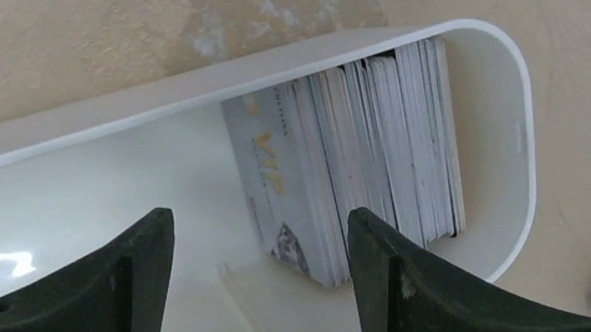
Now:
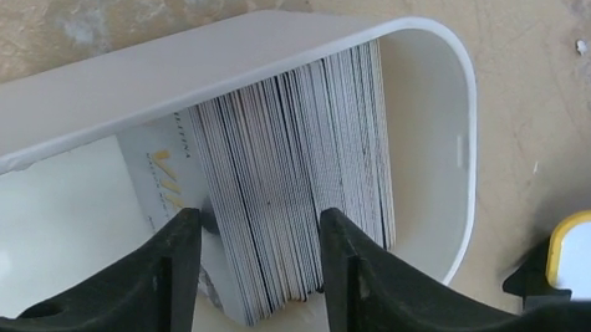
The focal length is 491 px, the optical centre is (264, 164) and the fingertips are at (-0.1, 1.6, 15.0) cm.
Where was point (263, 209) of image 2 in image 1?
[345, 181]
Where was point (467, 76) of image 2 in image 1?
[520, 70]
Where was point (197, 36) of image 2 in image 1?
[292, 46]
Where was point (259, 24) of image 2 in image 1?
[342, 35]
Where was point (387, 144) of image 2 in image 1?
[454, 134]
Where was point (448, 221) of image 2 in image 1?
[512, 207]
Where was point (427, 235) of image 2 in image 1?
[493, 220]
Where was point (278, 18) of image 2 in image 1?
[359, 31]
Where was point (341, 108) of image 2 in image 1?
[411, 99]
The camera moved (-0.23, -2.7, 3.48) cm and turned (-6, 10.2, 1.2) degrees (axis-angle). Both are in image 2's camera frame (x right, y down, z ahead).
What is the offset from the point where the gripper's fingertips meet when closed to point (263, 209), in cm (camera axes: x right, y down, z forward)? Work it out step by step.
Same point in image 1: (345, 181)
Lens distortion: small
Without the rotation = (345, 181) rotated by (6, -10.2, -1.2) degrees = (257, 129)
Shift in y = 129 - 209 = -80 px
Pixels from centre = 129 - 164 = -35 px
Depth = (focal length * move down - pixels from centre * move ahead) / shift = (491 * (-2.7) - (-35) * 3.48) / (-80) = (-1325.7 - (-121.8)) / (-80) = -1203.9 / (-80) = 15.0 cm
Right of the camera = (x - centre x) * depth / focal length = (263 - 264) * 15.0 / 491 = 0.0 cm
Down from the camera = (y - centre y) * depth / focal length = (209 - 164) * 15.0 / 491 = 1.4 cm
From the fingertips = (right, down, depth) - fingertips = (0.0, 1.4, 15.0) - (-0.1, 1.6, 15.0) = (0.1, -0.2, 0.0) cm
Is that point where the fingertips would close? yes
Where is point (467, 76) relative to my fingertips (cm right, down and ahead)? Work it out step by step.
Same point in image 1: (520, 70)
Lens distortion: small
Without the rotation = (520, 70) rotated by (6, -10.2, -1.2) degrees = (420, 20)
Shift in y = 20 - 76 = -56 px
Pixels from centre = 20 - 164 = -144 px
Depth = (focal length * move down - pixels from centre * move ahead) / shift = (491 * (-2.7) - (-144) * 3.48) / (-56) = (-1325.7 - (-501.12)) / (-56) = -824.58 / (-56) = 14.7 cm
Right of the camera = (x - centre x) * depth / focal length = (467 - 264) * 14.7 / 491 = 6.1 cm
Down from the camera = (y - centre y) * depth / focal length = (76 - 164) * 14.7 / 491 = -2.6 cm
From the fingertips = (right, down, depth) - fingertips = (6.1, -2.6, 14.7) - (-0.1, 1.6, 15.0) = (6.2, -4.2, -0.3) cm
Is that point where the fingertips would close? no
